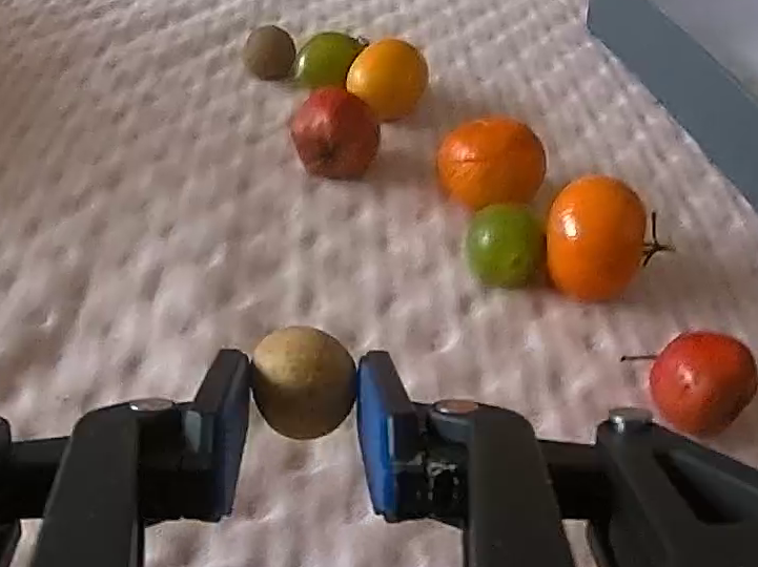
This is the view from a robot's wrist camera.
Operator: If the photo is rotated 180 degrees, on which side of the red fruit at 703,382 does the brown kiwi appear, left or right?
Robot: Right.
Operator: Scanning upward from the bottom edge of the image, which of the green fruit at 504,246 or the brown kiwi do you hit last?
Robot: The green fruit.
Operator: If the two objects were slid sideways until they lined up along the camera's line of sight, which would block the other from view, the green fruit at 504,246 or the brown kiwi?
Robot: The brown kiwi.
Operator: If the camera's view of one object were obstructed by the other after lining them up, which would be getting obstructed, the brown kiwi or the green fruit at 504,246?
Robot: The green fruit.
Operator: Would pushing the red fruit at 703,382 toward the brown kiwi send it rightward in this image?
Robot: No.
Operator: Suppose the robot wants the green fruit at 504,246 dead centre in its view. Should it rotate the camera right or left?
Robot: Right.
